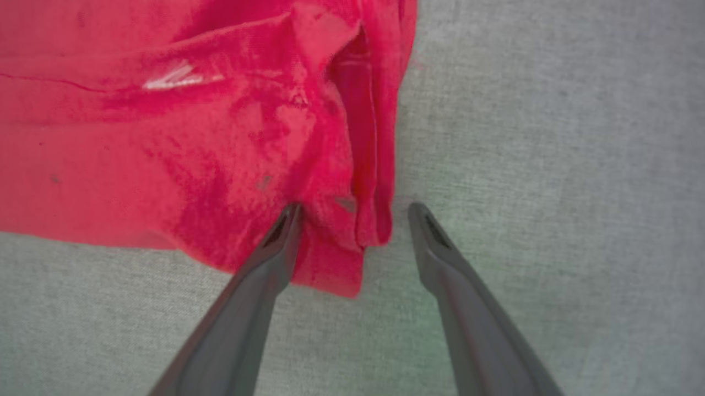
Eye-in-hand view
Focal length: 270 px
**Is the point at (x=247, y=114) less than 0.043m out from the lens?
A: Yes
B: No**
B

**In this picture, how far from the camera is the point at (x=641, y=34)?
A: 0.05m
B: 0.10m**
B

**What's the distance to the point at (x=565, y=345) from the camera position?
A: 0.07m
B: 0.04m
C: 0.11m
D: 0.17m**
C

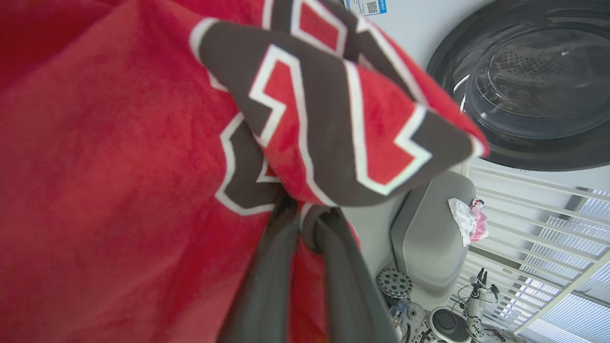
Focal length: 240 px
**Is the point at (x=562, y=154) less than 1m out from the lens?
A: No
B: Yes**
B

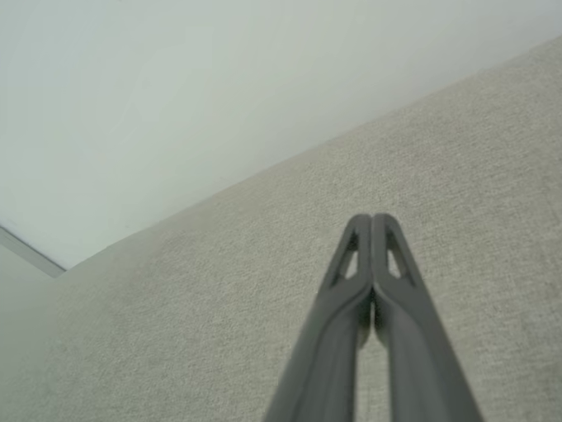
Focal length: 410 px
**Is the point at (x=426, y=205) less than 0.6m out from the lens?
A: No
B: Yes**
B

